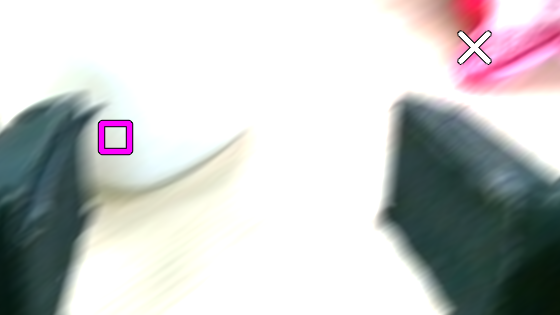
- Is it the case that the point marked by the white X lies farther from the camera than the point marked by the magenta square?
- Yep.
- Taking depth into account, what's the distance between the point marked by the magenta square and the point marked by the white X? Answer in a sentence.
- Measured point to point, the point marked by the magenta square and the point marked by the white X are 15.8 centimeters apart.
